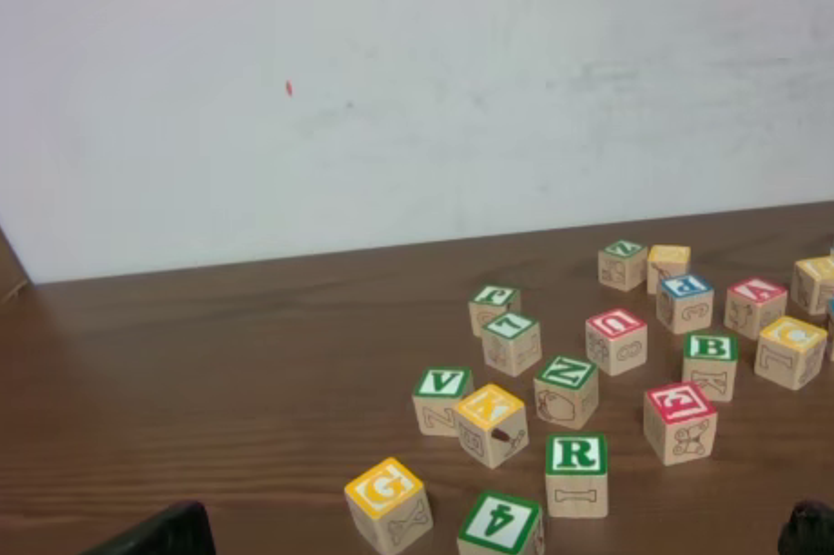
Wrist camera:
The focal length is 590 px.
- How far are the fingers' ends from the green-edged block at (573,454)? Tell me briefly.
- Looks like 0.204 meters.
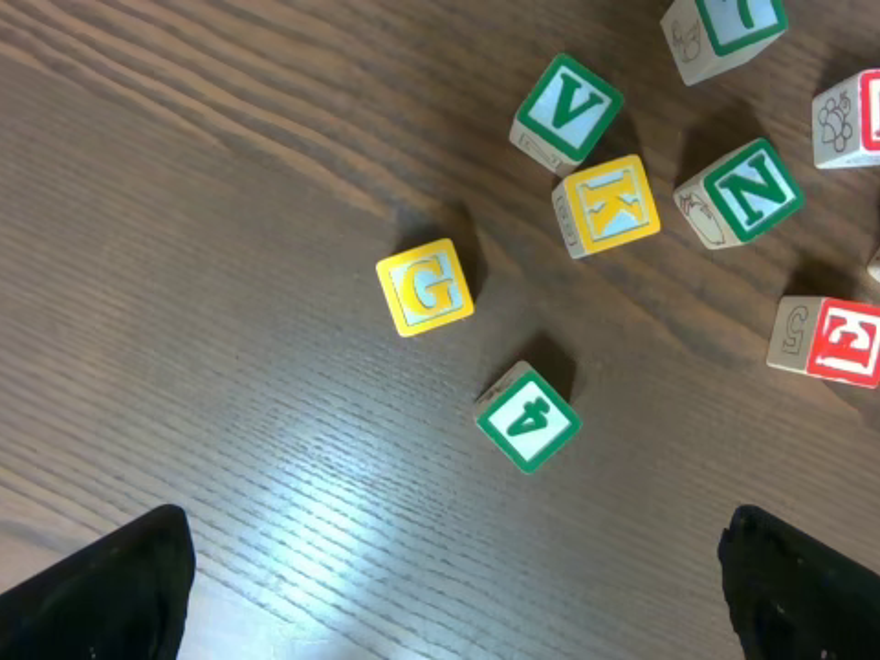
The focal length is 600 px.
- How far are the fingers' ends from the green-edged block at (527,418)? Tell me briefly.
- Looks like 0.133 meters.
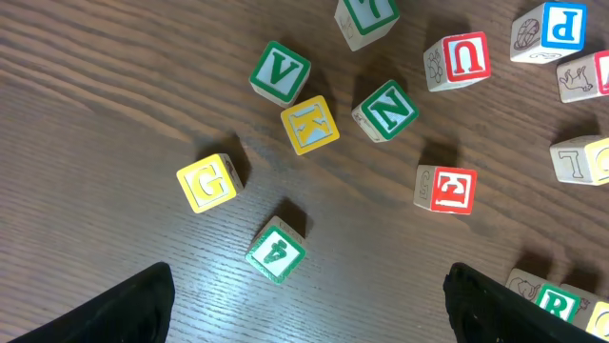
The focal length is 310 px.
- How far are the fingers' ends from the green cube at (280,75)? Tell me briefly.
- Looks like 0.139 meters.
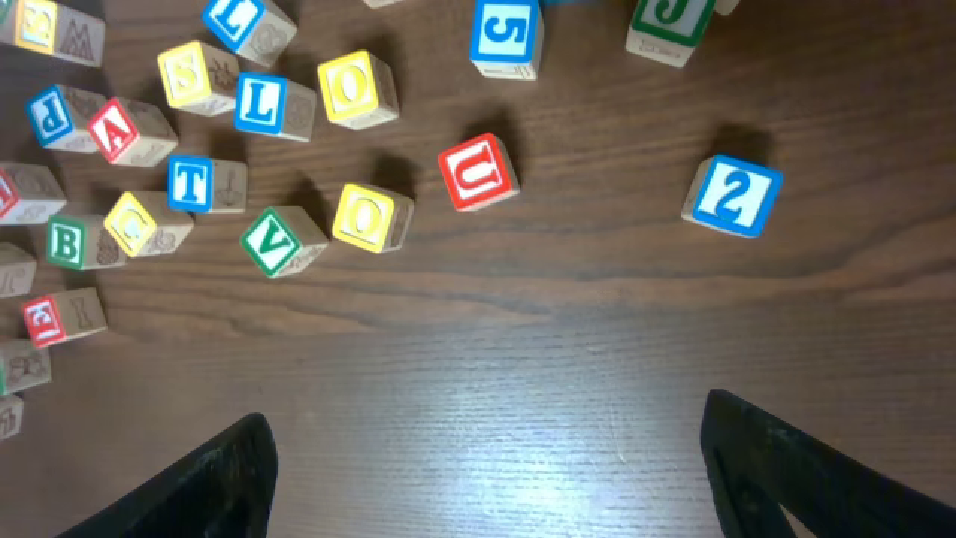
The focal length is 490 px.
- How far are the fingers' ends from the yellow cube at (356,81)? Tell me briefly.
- Looks like 0.206 meters.
